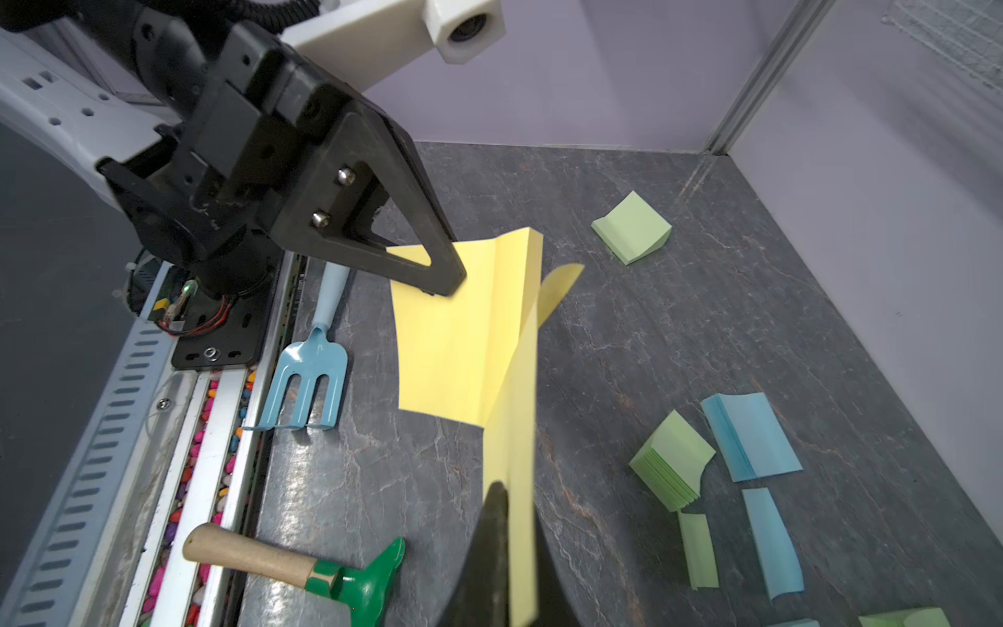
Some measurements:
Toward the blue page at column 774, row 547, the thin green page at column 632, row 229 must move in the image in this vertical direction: down.
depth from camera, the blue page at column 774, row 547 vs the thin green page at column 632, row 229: closer
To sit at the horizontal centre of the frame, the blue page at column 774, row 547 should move left.
